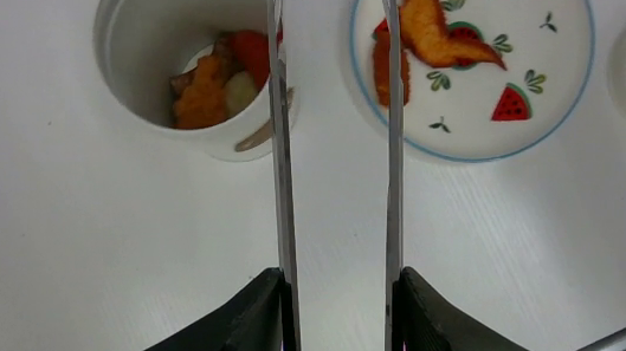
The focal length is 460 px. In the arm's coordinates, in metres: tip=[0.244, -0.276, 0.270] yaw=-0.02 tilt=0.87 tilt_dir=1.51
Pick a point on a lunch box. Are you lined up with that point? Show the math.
Lunch box: at (142, 47)
Spot straight below the gripper: (330, 242)
Offset right in the image ≈ -0.123 m
Offset up in the image ≈ 0.132 m
Image right, in the arm's axes = (cos(yaw), sin(yaw)) = (cos(-0.02), sin(-0.02)) = (1.000, -0.020)
Image up, in the arm's axes = (-sin(yaw), cos(yaw)) = (0.020, 1.000)
Move = offset right × image right + offset up × image up = -0.123 × (1.000, -0.020) + 0.132 × (0.020, 1.000) = (-0.120, 0.134) m
Target = tip + move = (0.244, -0.276) + (-0.120, 0.134) = (0.124, -0.142) m
Distance to move = √((-0.120)² + 0.134²) = 0.180 m
Lined up (within 0.02 m)? 0.180 ≥ 0.02, so no
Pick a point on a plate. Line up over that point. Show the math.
Plate: at (567, 77)
Spot straight below the gripper: (330, 242)
Offset right in the image ≈ 0.205 m
Offset up in the image ≈ 0.141 m
Image right, in the arm's axes = (cos(yaw), sin(yaw)) = (cos(-0.02), sin(-0.02)) = (1.000, -0.020)
Image up, in the arm's axes = (-sin(yaw), cos(yaw)) = (0.020, 1.000)
Move = offset right × image right + offset up × image up = 0.205 × (1.000, -0.020) + 0.141 × (0.020, 1.000) = (0.208, 0.137) m
Target = tip + move = (0.244, -0.276) + (0.208, 0.137) = (0.452, -0.139) m
Distance to move = √(0.208² + 0.137²) = 0.249 m
Lined up to begin with (within 0.02 m)? 0.249 ≥ 0.02, so no
